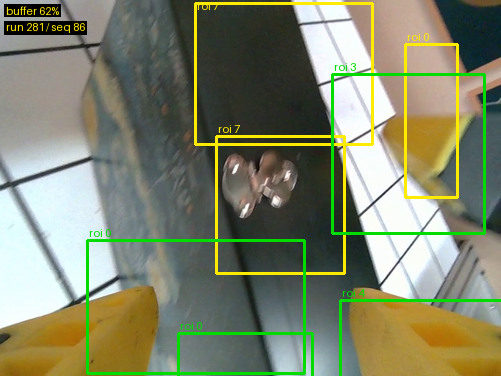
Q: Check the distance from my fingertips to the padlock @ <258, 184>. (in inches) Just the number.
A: 1.9
